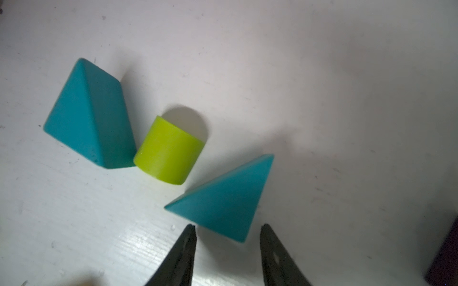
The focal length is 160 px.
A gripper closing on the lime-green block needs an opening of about 1.2 inches.
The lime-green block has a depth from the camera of 3.6 inches.
